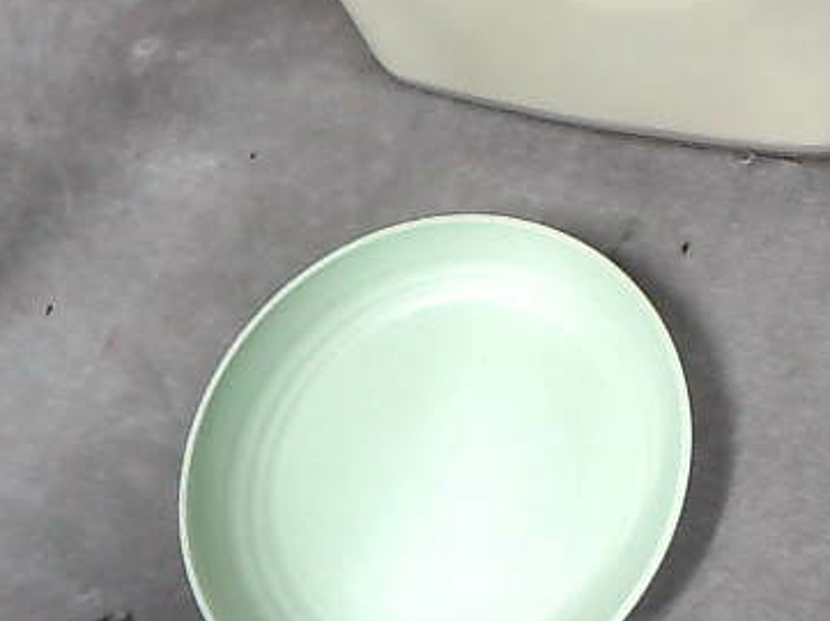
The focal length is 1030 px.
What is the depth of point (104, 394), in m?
0.458
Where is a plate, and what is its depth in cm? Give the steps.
Location: (433, 465)
Endpoints: (182, 473), (688, 473)
Size in the image = 688 − 182 = 506 px
True size ≈ 19.3 cm
Distance = focal length × true size ÷ size in the image = 1030 × 19.3 ÷ 506 = 39.3 cm
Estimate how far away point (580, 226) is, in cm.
41.5
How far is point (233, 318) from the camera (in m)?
0.451
